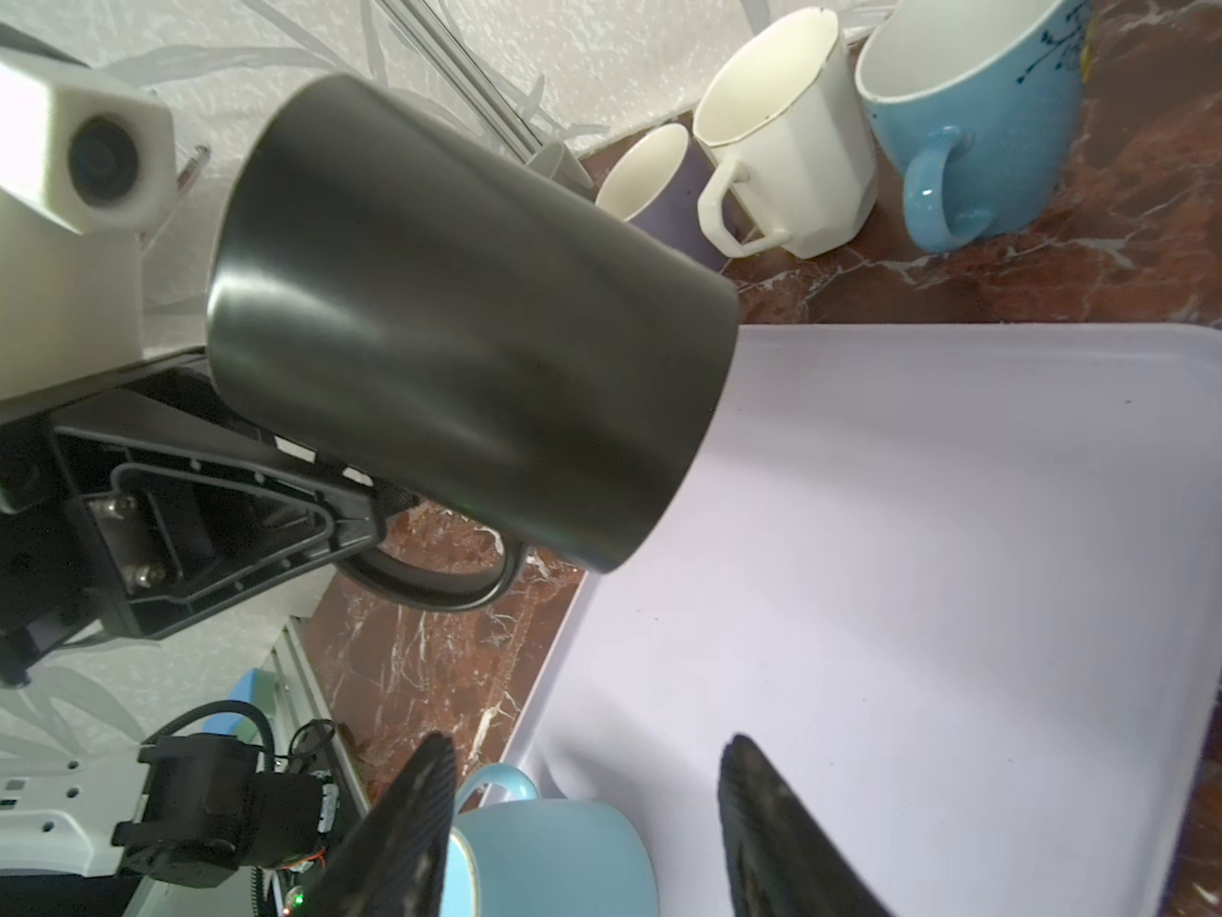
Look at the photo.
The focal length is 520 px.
(1) Horizontally in the photo, is the path from the white mug at 783,135 to the light-blue mug at 544,857 to the right or to the left?
(A) right
(B) left
Solution: B
(2) The light-blue mug at 544,857 stays put; to reach it, must the black mug at 453,329 move farther from the camera or closer to it?
(A) closer
(B) farther
Solution: B
(3) Given that the white mug at 783,135 won't move, must the black mug at 453,329 go left or right to reach it?
(A) right
(B) left
Solution: A
(4) If the robot picked up the white mug at 783,135 and set it down at the black mug at 453,329, would the object move farther from the camera or closer to the camera?
(A) farther
(B) closer
Solution: B
(5) Looking at the gripper camera image, is the black mug at 453,329 narrower than 40 millimeters?
(A) Yes
(B) No
Solution: B
